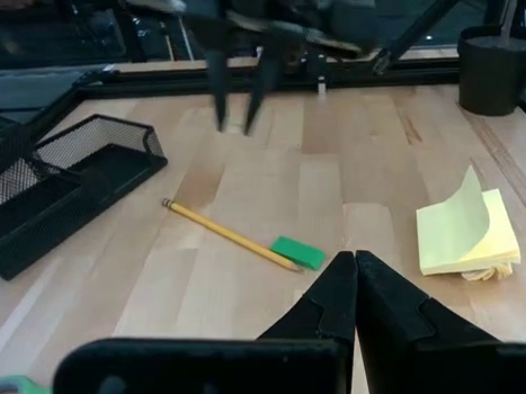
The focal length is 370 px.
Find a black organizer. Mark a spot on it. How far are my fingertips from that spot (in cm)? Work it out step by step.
Where the fingertips would meet: at (352, 270), depth ≈ 11.0 cm
Black organizer: at (63, 178), depth ≈ 37.6 cm
Forward = object depth - fingertip depth = 37.6 - 11.0 = 26.6 cm
Right of the fingertips ≈ -27.6 cm
Down from the fingertips ≈ -4.8 cm
Total distance = sqrt(forward^2 + right^2 + down^2) = sqrt(26.6^2 + (-27.6)^2 + (-4.8)^2) = 38.6 cm
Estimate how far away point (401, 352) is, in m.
0.06
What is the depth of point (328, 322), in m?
0.06
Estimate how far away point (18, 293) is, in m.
0.31
